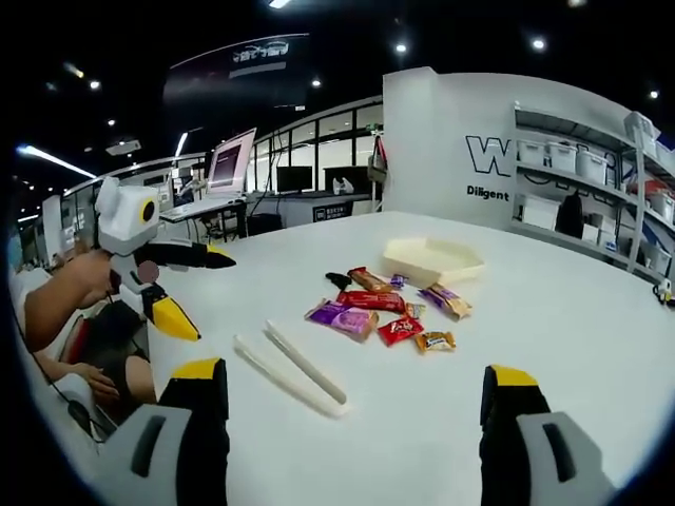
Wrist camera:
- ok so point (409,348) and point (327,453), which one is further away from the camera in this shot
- point (409,348)
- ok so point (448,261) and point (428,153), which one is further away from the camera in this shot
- point (428,153)
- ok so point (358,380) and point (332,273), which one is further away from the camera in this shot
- point (332,273)
